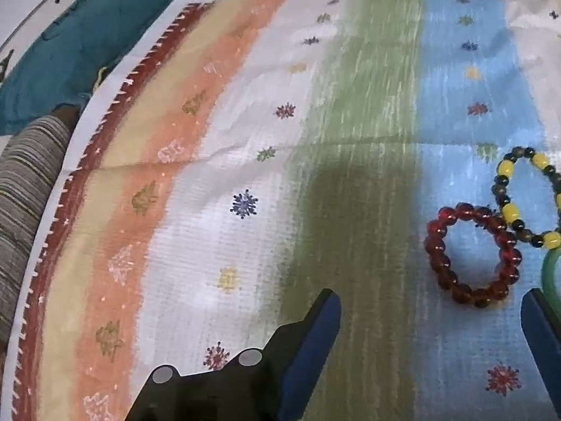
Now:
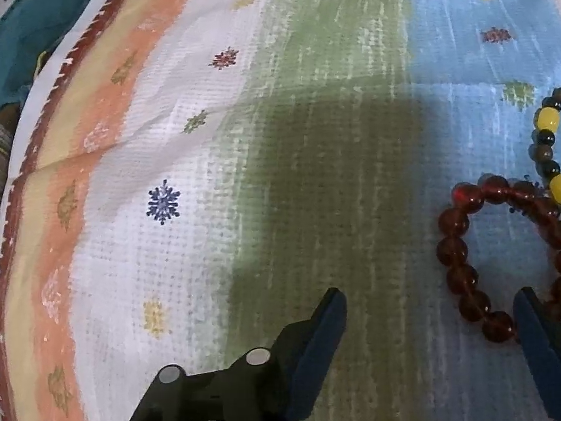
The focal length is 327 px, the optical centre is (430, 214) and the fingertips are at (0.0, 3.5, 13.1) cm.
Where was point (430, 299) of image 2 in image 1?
[420, 275]
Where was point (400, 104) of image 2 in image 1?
[408, 156]
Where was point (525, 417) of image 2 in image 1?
[479, 357]
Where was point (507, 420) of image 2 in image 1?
[467, 358]
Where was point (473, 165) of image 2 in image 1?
[452, 196]
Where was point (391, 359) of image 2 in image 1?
[393, 309]
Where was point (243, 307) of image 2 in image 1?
[298, 273]
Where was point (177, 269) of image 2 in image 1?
[252, 248]
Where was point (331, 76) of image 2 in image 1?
[364, 134]
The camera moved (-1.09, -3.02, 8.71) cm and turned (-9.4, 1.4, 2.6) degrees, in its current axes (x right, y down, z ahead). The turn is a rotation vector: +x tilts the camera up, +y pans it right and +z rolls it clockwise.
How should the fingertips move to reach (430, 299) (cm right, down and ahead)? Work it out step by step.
Same point in image 1: (420, 275)
Lens distortion: small
Corrected for the turn = (420, 275) rotated by (9.4, -1.4, -2.6) degrees = (414, 221)
Shift in y = 221 - 299 = -78 px
Pixels from centre = 221 - 214 = 7 px
Depth = (focal length × move down - pixels from centre × move ahead) / shift = (327 × (-3.02) - 7 × 8.71) / (-78) = (-987.54 - 60.97) / (-78) = -1048.51 / (-78) = 13.4 cm
Right of the camera = (x - centre x) × depth / focal length = (430 - 430) × 13.4 / 327 = 0.0 cm
Down from the camera = (y - centre y) × depth / focal length = (299 - 214) × 13.4 / 327 = 3.5 cm
Offset = (right, down, depth) - fingertips = (0.0, 3.5, 13.4) - (0.0, 3.5, 13.1) = (0.0, 0.0, 0.3) cm
Between the fingers? yes
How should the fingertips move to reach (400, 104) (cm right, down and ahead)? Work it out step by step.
Same point in image 1: (408, 156)
Lens distortion: small
Corrected for the turn = (408, 156) rotated by (9.4, -1.4, -2.6) degrees = (395, 100)
Shift in x = 395 - 400 = -5 px, too small to triangulate
Estimated depth ≈ 16.1 cm
Right of the camera ≈ -1.5 cm
Down from the camera ≈ -5.6 cm
Offset = (right, down, depth) - fingertips = (-1.5, -5.6, 16.1) - (0.0, 3.5, 13.1) = (-1.5, -9.1, 3.0) cm
Between the fingers? no
